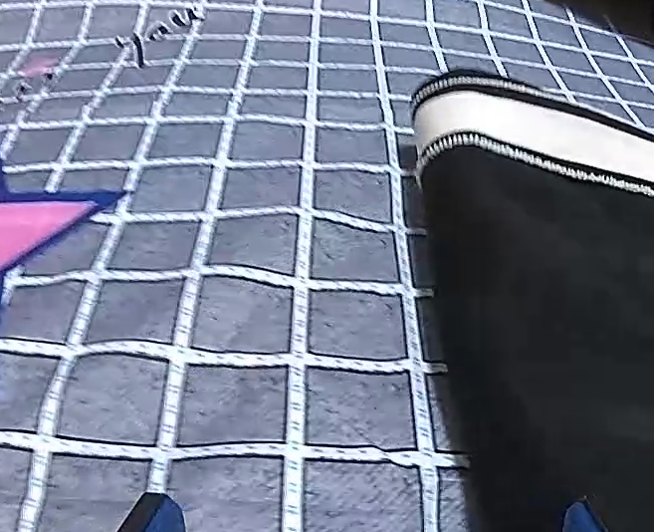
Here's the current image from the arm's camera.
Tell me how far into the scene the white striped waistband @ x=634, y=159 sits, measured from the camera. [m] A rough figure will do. 0.26 m
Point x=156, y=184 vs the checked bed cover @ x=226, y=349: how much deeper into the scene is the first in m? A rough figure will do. 0.07 m
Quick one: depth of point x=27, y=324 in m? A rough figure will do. 0.22 m
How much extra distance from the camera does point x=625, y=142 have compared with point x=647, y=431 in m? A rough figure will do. 0.10 m
